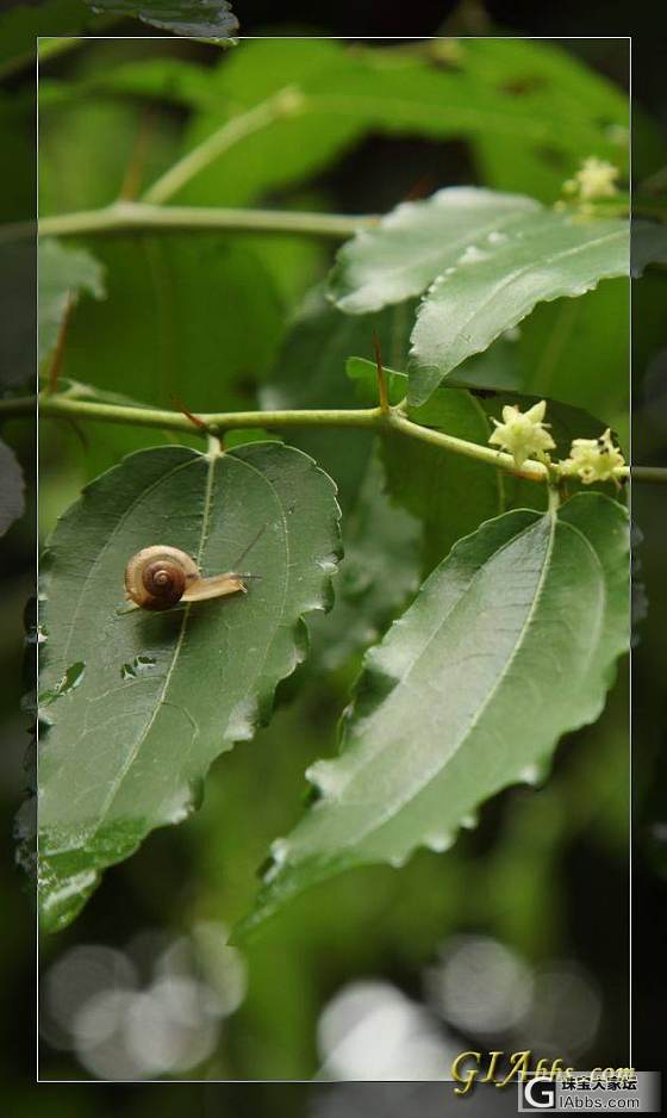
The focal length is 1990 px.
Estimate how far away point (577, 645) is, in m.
0.202
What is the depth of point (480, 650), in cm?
20.6
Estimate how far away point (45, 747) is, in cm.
21.5
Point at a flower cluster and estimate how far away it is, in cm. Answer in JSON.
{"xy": [540, 442], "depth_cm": 21.7}
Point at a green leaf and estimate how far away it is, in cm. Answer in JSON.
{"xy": [168, 654], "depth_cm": 21.7}
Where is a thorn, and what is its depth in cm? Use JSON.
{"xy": [60, 348], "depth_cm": 24.8}
